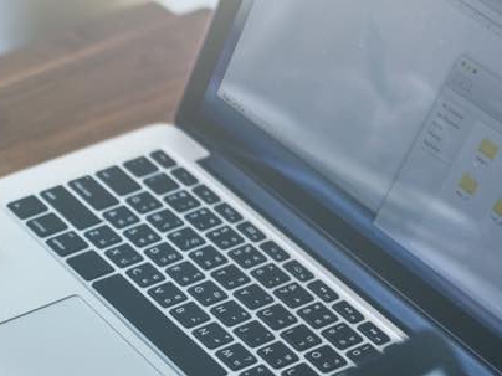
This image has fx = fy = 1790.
what's the real distance the laptop key at 159,330 to the spot at pixel 67,330
Round it. -> 2 inches
What's the 3D distance the spot at pixel 51,283 to the spot at pixel 334,106? Round it. -> 7 inches
Can you tell how far the spot at pixel 67,330 is from the camera? Round it. -> 36 inches
what is distance of the laptop key at 159,330 to the camera
Round it. -> 36 inches
Depth to the laptop keyboard at 203,286, please. Round it. -> 37 inches
How far off is the spot at pixel 93,323 from whoever took this picture? Round it. -> 37 inches
